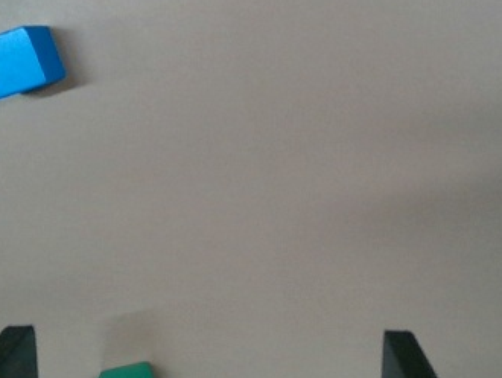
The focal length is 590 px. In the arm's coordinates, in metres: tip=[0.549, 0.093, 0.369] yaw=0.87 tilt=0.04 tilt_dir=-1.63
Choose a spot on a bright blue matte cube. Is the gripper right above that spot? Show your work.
Bright blue matte cube: pixel (19, 60)
Where the gripper would land: (253, 138)
Error right in the picture ≈ -0.187 m
Error up in the picture ≈ 0.073 m
Picture right, in the arm's axes = (cos(yaw), sin(yaw)) = (cos(0.87), sin(0.87)) = (0.645, 0.764)
Picture up, in the arm's axes = (-sin(yaw), cos(yaw)) = (-0.764, 0.645)
Move = error right × picture right + error up × picture up = -0.187 × (0.645, 0.764) + 0.073 × (-0.764, 0.645) = (-0.176, -0.096) m
Goal = tip + move = (0.549, 0.093) + (-0.176, -0.096) = (0.373, -0.003) m
Length of the move = √((-0.176)² + (-0.096)²) = 0.200 m
Lined up (within 0.02 m)? 0.200 ≥ 0.02, so no
